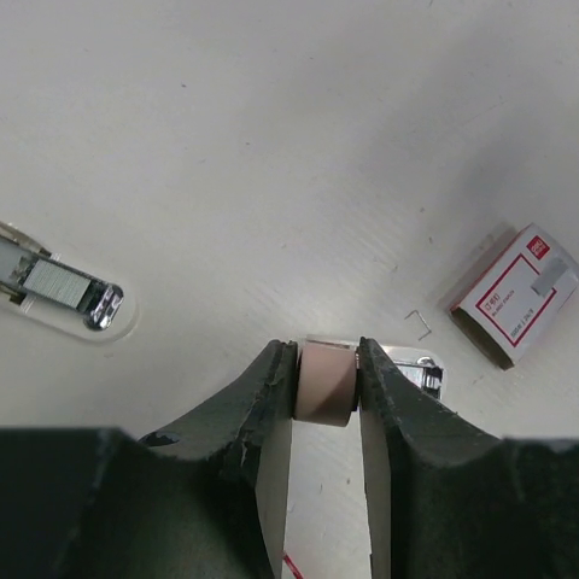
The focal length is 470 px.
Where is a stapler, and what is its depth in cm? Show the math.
Pixel: (60, 285)
Endpoints: (13, 311), (43, 246)
Size in the image = √((43 − 13)² + (311 − 246)²) = 72 px
Actual size ≈ 2.7 cm
Depth = focal length × actual size / size in the image = 470 × 2.7 / 72 = 17.6 cm
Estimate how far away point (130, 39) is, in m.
0.227
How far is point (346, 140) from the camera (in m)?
0.242
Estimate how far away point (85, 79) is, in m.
0.216
